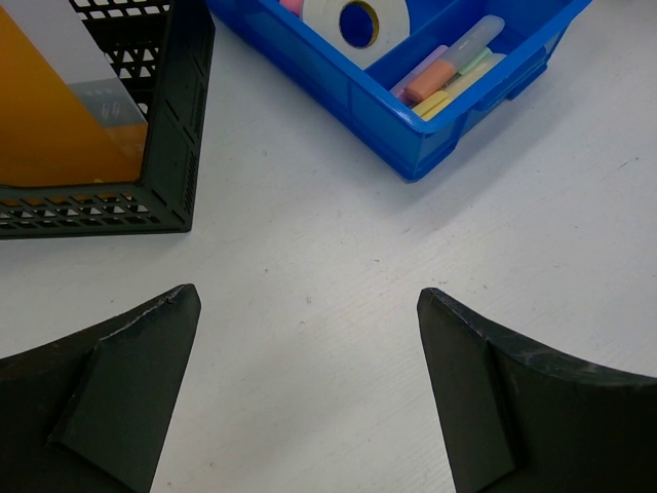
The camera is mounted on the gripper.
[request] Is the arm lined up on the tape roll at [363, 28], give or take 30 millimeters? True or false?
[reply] False
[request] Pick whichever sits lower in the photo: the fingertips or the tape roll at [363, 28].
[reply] The fingertips
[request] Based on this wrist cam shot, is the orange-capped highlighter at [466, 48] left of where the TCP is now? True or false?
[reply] False
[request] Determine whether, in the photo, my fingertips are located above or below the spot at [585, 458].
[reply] Above
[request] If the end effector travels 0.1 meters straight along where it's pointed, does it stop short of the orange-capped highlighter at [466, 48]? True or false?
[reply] True
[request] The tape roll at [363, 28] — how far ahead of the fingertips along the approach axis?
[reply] 323 millimeters
